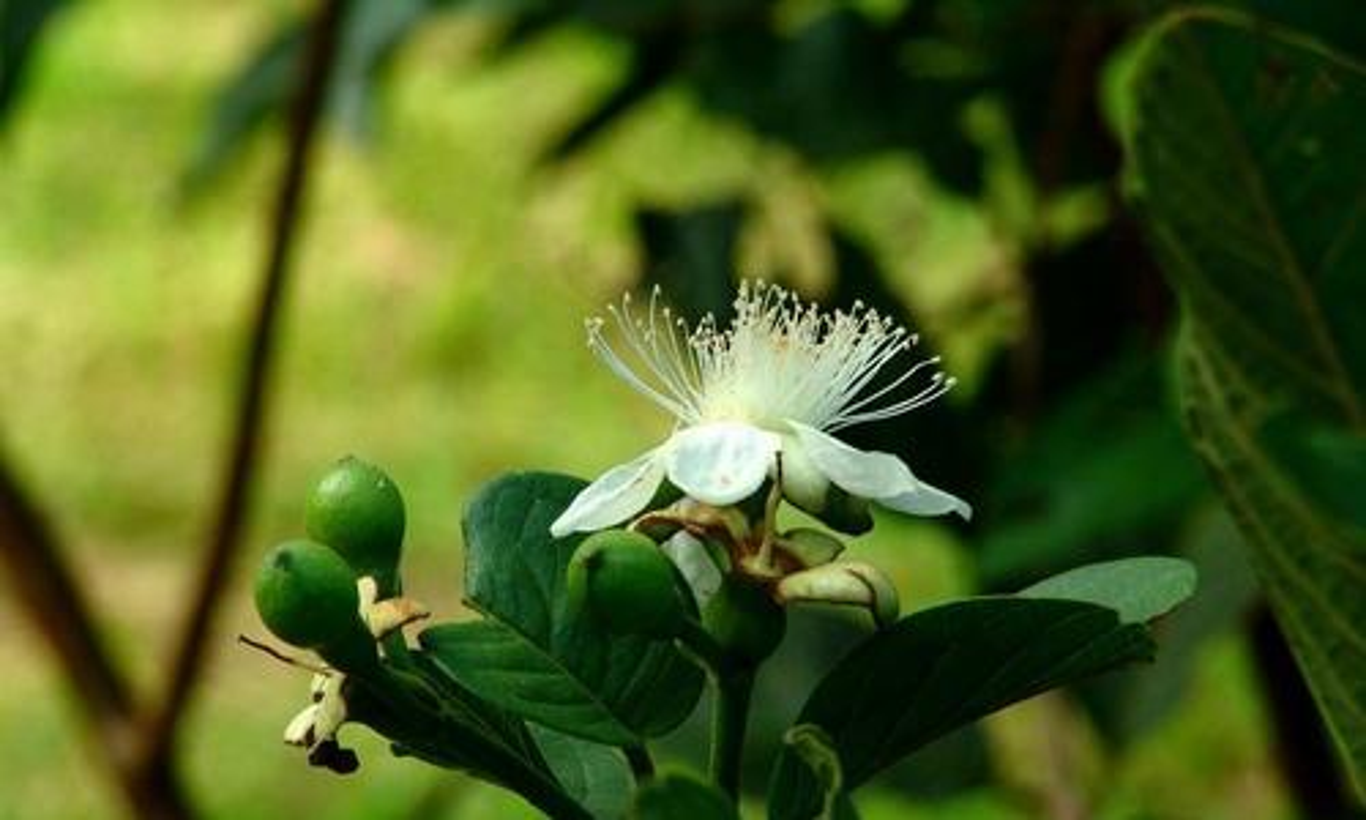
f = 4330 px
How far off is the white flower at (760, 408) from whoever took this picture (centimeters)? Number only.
34.8
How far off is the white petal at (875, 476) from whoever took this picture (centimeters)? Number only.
33.0
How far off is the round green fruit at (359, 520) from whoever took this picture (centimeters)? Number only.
32.2
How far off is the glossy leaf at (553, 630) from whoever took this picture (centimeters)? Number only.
32.6
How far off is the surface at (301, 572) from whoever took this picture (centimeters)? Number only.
30.8
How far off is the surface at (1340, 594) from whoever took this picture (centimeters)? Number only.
37.4
